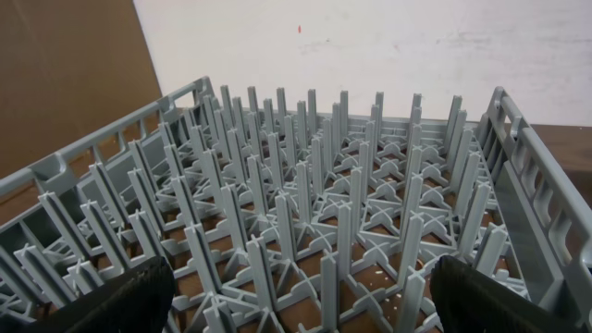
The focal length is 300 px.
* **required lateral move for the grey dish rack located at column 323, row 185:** Right.
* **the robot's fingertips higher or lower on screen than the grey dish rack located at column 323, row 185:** Lower.
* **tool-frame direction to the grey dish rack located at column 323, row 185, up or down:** Down.
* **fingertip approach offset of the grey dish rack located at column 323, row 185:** 25 centimetres.
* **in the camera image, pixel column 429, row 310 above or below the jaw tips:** Below.
